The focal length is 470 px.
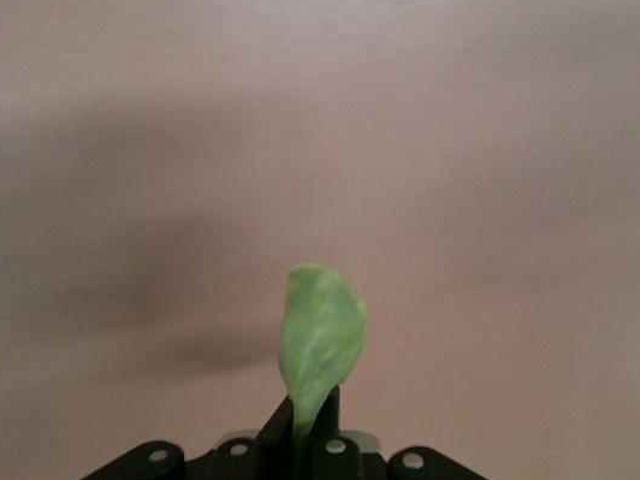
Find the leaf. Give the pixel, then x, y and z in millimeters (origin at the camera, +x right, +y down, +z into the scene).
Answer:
(321, 337), at (1, 30, 144)

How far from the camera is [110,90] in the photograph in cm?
26.2

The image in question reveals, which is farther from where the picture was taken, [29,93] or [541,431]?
[541,431]

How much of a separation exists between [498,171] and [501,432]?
9.45 inches

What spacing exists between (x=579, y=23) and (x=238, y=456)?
0.315 meters

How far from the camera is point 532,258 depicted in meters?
0.342

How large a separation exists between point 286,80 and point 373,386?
9.30 inches

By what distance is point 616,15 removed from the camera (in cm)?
28.6

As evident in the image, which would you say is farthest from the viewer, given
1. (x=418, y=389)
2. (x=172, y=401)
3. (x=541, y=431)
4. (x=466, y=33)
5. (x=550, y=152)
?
(x=541, y=431)

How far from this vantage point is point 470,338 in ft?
1.187

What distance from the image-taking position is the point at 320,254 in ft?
1.037

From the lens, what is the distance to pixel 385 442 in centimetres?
38.7

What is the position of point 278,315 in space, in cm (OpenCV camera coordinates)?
(-2.9, 5.3, 32.8)

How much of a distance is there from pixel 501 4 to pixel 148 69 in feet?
0.690

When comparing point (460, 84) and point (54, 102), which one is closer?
point (54, 102)

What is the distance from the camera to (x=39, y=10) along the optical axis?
9.57 inches

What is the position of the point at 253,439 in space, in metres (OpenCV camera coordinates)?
(-0.017, 0.051, 0.120)

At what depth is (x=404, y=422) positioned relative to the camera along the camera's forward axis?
383 mm
